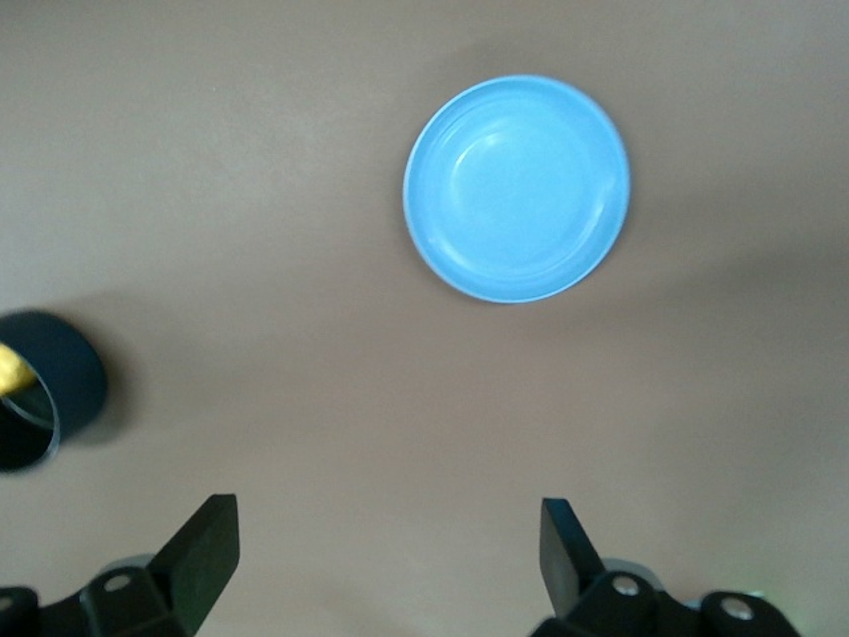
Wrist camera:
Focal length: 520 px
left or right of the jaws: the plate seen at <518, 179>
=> right
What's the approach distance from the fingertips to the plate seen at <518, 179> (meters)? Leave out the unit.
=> 0.335
